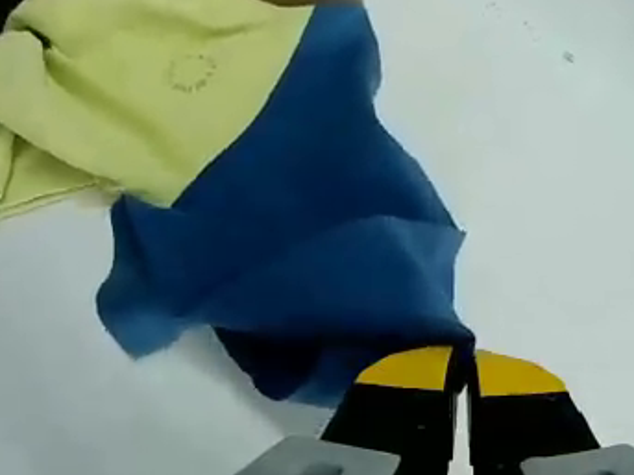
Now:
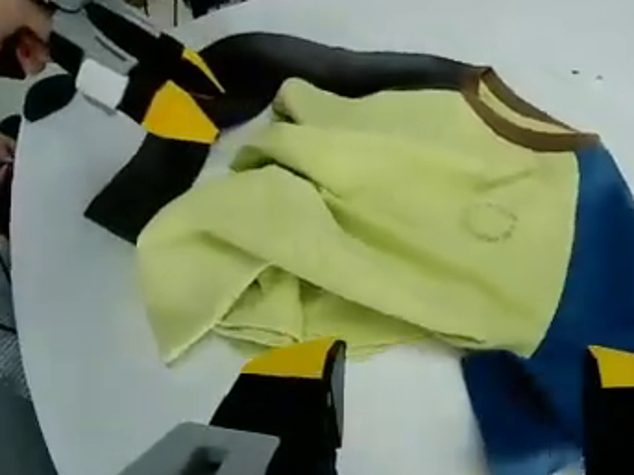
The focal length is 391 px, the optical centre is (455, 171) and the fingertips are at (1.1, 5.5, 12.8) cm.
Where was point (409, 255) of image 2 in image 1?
[102, 106]
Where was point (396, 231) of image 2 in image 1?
[100, 83]
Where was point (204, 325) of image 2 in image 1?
out of view
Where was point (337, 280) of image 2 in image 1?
[31, 129]
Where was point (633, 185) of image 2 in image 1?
[387, 48]
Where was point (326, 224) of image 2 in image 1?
[39, 77]
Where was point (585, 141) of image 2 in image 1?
out of view
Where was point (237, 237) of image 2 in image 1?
out of view
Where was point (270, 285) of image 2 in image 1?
out of view
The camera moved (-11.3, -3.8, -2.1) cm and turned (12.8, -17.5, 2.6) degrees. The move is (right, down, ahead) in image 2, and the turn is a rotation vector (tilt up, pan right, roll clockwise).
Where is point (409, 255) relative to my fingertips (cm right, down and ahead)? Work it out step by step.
Same point in image 1: (102, 106)
Lens distortion: too large to triangulate
Depth ≈ 22.1 cm
Right of the camera ≈ -2.7 cm
Down from the camera ≈ 4.9 cm
Offset = (right, down, depth) − fingertips = (-2.7, 4.9, 22.1) − (1.1, 5.5, 12.8) = (-3.8, -0.6, 9.3) cm
Between the fingers? no
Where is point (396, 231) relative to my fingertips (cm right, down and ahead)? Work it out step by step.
Same point in image 1: (100, 83)
Lens distortion: too large to triangulate
Depth ≈ 23.0 cm
Right of the camera = (x − centre x) × depth ÷ focal length = (396 − 455) × 23.0 ÷ 391 = -3.5 cm
Down from the camera = (y − centre y) × depth ÷ focal length = (231 − 171) × 23.0 ÷ 391 = 3.5 cm
Offset = (right, down, depth) − fingertips = (-3.5, 3.5, 23.0) − (1.1, 5.5, 12.8) = (-4.6, -2.0, 10.2) cm
Between the fingers? no
